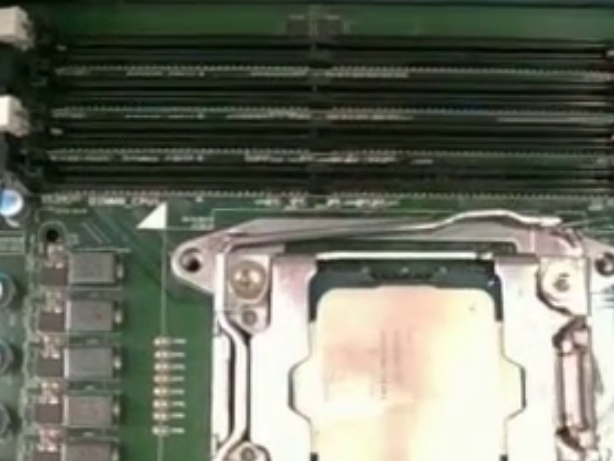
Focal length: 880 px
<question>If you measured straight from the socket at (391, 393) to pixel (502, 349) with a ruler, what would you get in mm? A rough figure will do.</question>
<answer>26</answer>
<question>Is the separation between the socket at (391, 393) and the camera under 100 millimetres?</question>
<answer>No</answer>
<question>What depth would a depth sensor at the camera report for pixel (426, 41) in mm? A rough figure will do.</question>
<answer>209</answer>
